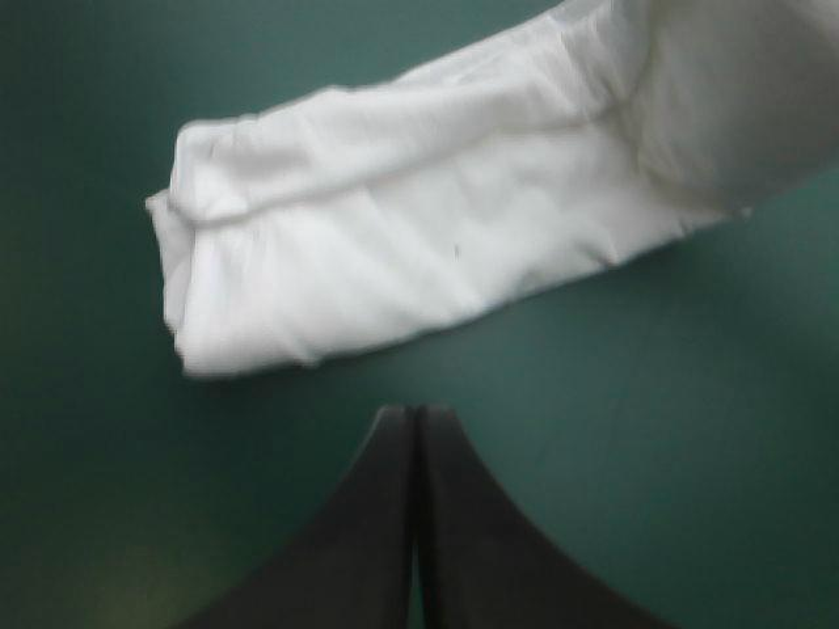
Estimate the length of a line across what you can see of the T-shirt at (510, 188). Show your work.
True size ≈ 12.8 cm
Endpoints: (464, 47), (543, 289)
Apparent size = √((543 − 464)² + (289 − 47)²) = 255 px
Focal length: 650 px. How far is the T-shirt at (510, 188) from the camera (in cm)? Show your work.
Depth = focal length × true size ÷ apparent size = 650 × 12.8 ÷ 255 = 32.6 cm
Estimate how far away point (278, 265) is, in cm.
29.6
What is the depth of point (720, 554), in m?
0.299
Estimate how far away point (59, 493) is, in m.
0.298
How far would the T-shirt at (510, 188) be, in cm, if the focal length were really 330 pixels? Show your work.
Depth = focal length × true size ÷ apparent size = 330 × 12.8 ÷ 255 = 16.6 cm
